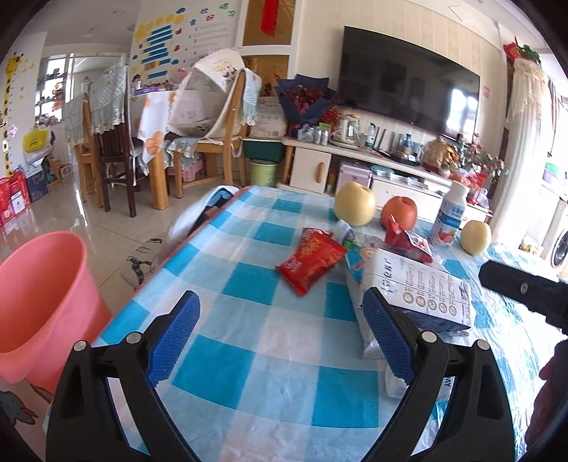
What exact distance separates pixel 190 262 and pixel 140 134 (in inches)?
44.31

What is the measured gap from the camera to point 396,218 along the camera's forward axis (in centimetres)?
37.1

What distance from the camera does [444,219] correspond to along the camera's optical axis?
0.338 m

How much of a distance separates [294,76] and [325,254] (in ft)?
5.526

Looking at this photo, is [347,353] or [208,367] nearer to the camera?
[208,367]

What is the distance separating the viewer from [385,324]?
84 millimetres

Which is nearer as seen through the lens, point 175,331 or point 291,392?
point 175,331

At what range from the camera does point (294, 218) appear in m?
0.398

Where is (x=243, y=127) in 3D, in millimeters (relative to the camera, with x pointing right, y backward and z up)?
(-288, -1545, 812)

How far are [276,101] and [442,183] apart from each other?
138.9 cm

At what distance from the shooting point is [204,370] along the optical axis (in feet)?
0.476

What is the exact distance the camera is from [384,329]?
83mm

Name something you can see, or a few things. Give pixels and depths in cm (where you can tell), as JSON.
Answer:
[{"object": "pink bin", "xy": [39, 302]}, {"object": "red snack wrapper", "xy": [311, 264], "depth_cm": 24.9}]

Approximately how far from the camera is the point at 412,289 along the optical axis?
0.169 metres

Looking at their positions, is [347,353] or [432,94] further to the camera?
[432,94]

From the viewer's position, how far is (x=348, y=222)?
15.16 inches

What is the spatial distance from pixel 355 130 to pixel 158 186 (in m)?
1.421

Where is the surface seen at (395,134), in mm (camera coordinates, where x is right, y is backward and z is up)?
(921, -1444, 778)
